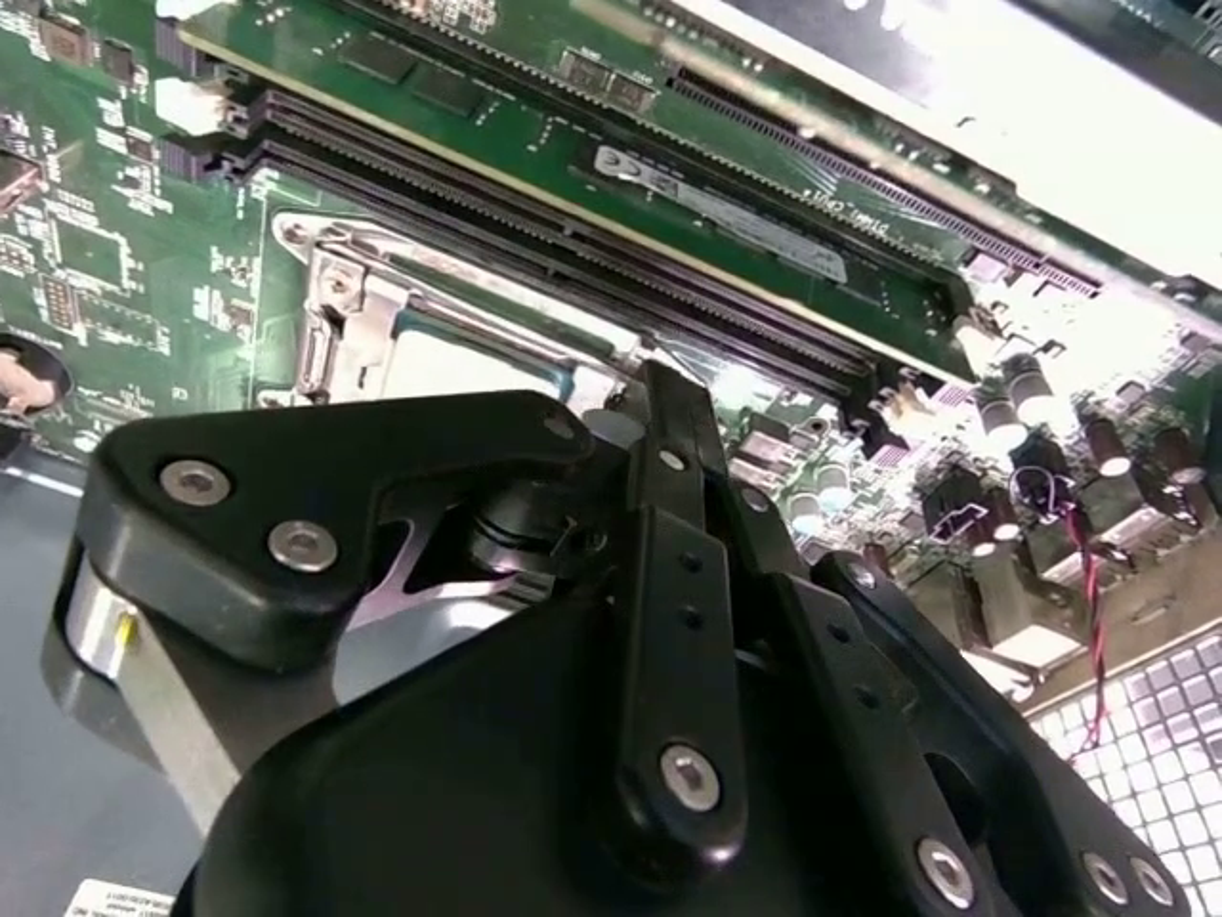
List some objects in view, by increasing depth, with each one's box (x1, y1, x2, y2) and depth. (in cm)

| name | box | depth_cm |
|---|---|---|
| black RAM slot | [210, 128, 873, 399] | 15.1 |
| cylindrical capacitor | [1008, 359, 1056, 426] | 16.1 |
| green motherboard | [0, 0, 1222, 579] | 16.1 |
| black RAM slot | [252, 90, 874, 380] | 16.3 |
| cylindrical capacitor | [978, 395, 1027, 455] | 16.7 |
| cylindrical capacitor | [1085, 418, 1132, 478] | 16.7 |
| red and black wire | [1064, 506, 1107, 762] | 16.8 |
| cylindrical capacitor | [1153, 428, 1207, 487] | 16.8 |
| cylindrical capacitor | [983, 487, 1022, 543] | 18.4 |
| cylindrical capacitor | [813, 464, 853, 516] | 18.8 |
| cylindrical capacitor | [964, 518, 997, 558] | 19.0 |
| cylindrical capacitor | [787, 493, 825, 537] | 19.7 |
| cylindrical capacitor | [861, 543, 894, 579] | 21.1 |

